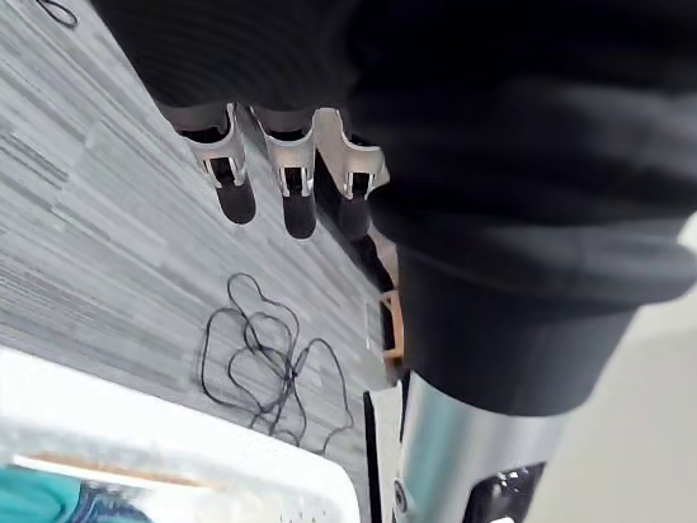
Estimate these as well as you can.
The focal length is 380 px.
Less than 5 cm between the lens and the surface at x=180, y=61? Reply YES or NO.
NO.
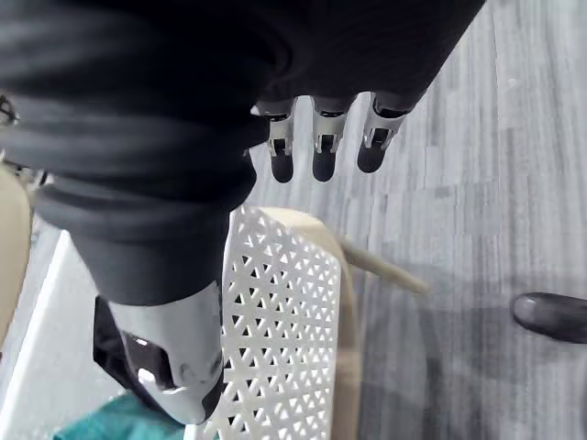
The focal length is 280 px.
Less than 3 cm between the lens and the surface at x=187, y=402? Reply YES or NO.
NO.
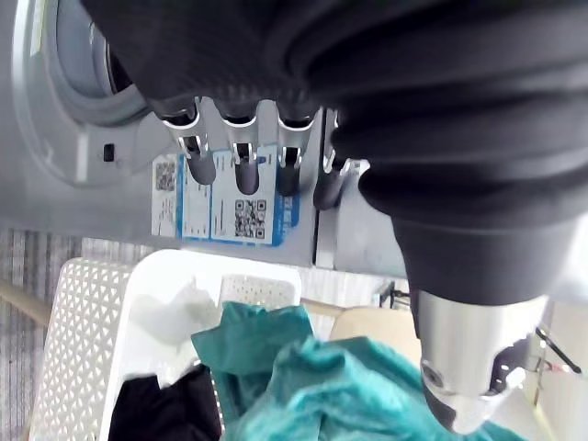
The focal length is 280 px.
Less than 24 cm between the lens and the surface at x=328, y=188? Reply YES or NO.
YES.
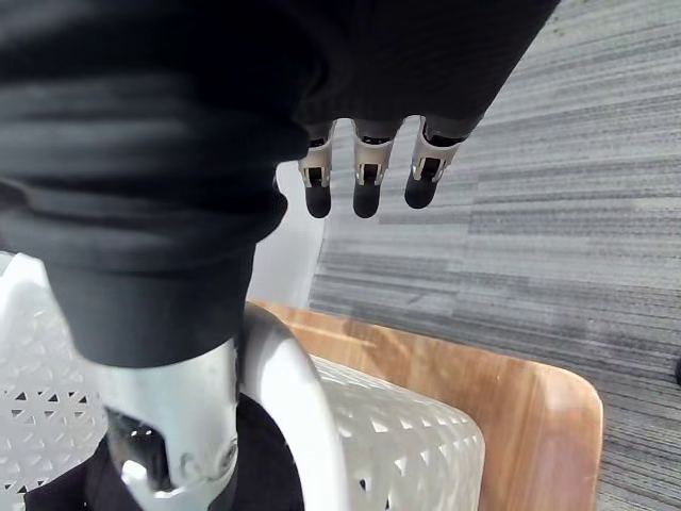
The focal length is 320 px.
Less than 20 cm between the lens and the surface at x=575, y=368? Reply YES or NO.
NO.
